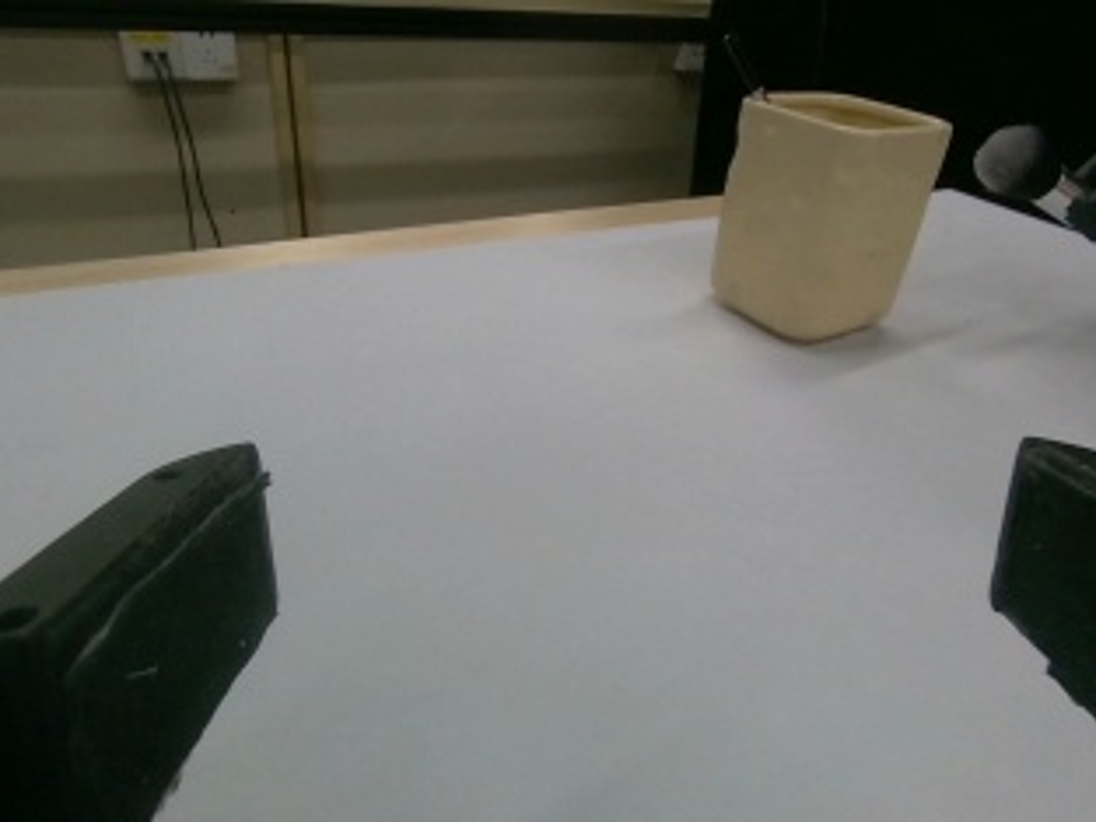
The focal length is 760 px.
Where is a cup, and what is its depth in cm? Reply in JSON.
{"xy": [838, 159], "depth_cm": 33.9}
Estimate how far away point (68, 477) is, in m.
0.26
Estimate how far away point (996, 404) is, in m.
0.36
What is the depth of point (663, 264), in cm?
47.3
